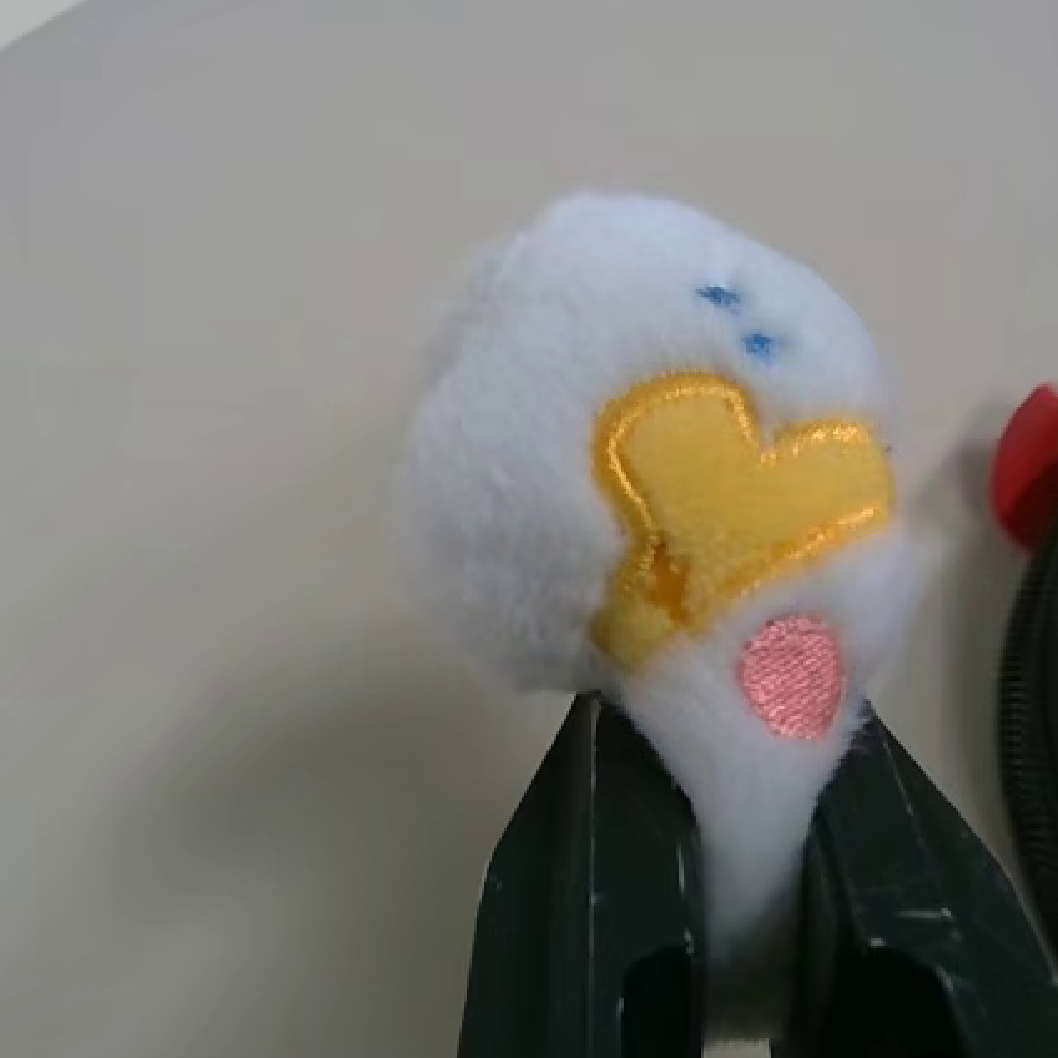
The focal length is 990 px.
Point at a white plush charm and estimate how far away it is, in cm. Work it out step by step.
Pixel: (647, 487)
Opposite edges: (408, 534), (871, 666)
Apparent size = √((871 - 408)² + (666 - 534)²) = 481 px
Physical size ≈ 3.7 cm
Depth = focal length × physical size / apparent size = 990 × 3.7 / 481 = 7.6 cm
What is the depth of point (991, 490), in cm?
16.9
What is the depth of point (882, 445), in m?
0.08
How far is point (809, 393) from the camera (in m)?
0.08
